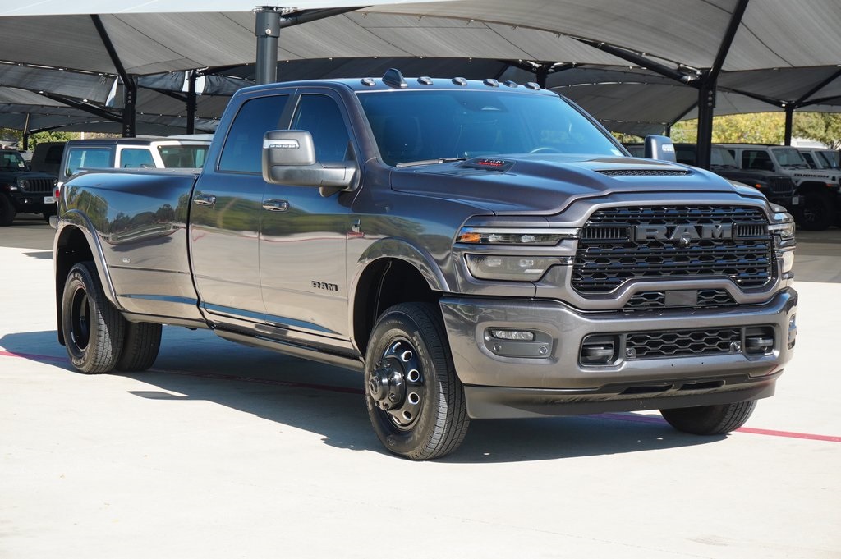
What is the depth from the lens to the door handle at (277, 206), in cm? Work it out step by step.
Edges: (262, 205), (289, 205)
Actual span parallel to the image plane ≈ 15.2 cm
Apparent span = 289 - 262 = 27 px
Focal length ≈ 1750 px
Depth = focal length * actual span / apparent span = 1750 * 15.2 / 27 = 985.2 cm
